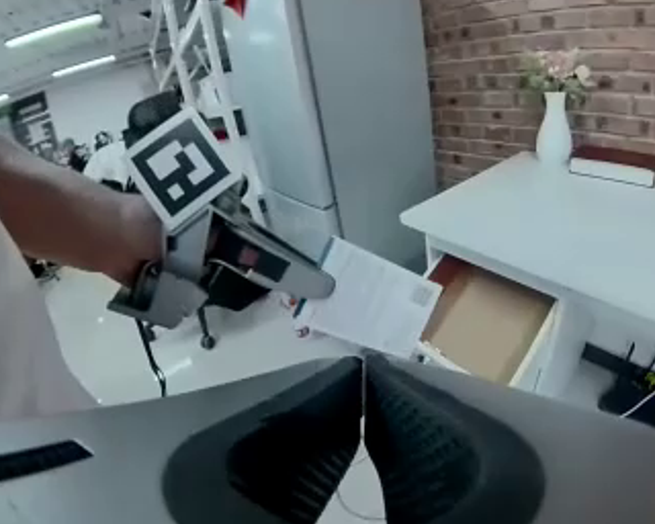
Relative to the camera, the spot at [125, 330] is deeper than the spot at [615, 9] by one thousand three hundred fifty-nine millimetres.
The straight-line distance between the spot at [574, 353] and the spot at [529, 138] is seven hundred forty-nine millimetres.
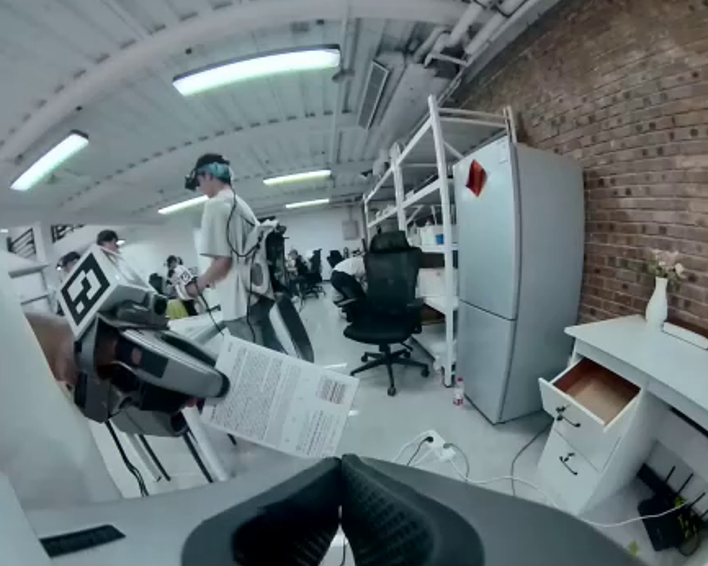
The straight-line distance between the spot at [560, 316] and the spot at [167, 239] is six thousand two hundred forty-nine millimetres.
